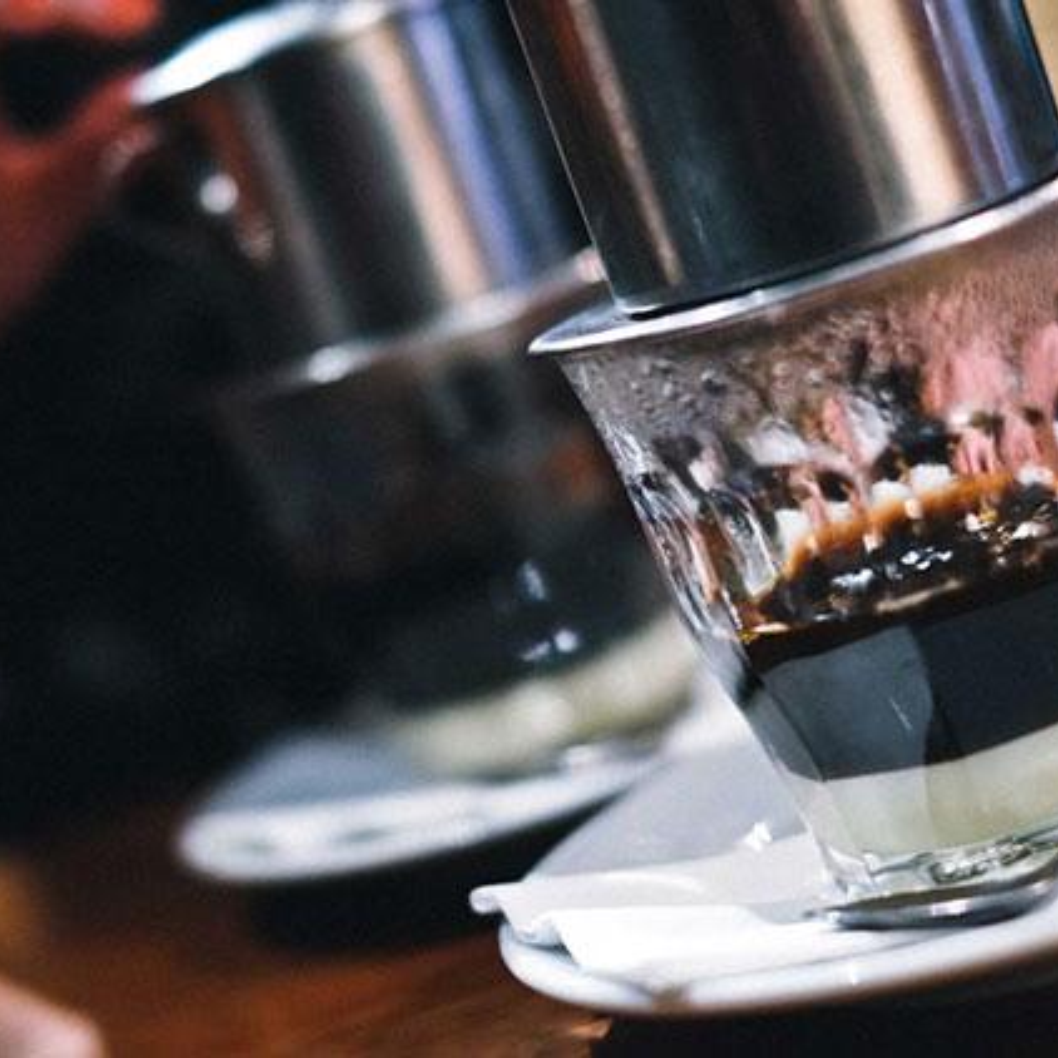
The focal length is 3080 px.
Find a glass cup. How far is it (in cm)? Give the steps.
Location: (928, 522)
Opposite edges: (868, 259), (1004, 876)
Apparent size = √((1004 − 868)² + (876 − 259)²) = 632 px
Actual size ≈ 8.6 cm
Distance = focal length × actual size ÷ apparent size = 3080 × 8.6 ÷ 632 = 41.9 cm
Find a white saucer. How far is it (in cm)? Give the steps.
Location: (392, 803)
Opposite edges: (176, 838), (728, 713)
Apparent size = √((728 − 176)² + (838 − 713)²) = 566 px
Actual size ≈ 10.6 cm
Distance = focal length × actual size ÷ apparent size = 3080 × 10.6 ÷ 566 = 57.7 cm
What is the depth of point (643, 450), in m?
0.434
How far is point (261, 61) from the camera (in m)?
0.568
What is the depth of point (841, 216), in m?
0.405
